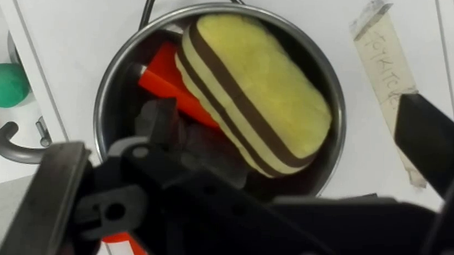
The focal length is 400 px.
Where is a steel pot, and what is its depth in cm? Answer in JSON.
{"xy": [120, 99], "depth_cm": 21.6}
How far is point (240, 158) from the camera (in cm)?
21.8
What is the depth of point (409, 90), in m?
0.249
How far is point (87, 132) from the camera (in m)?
0.257
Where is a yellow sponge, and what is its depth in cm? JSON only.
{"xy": [259, 98], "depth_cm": 18.2}
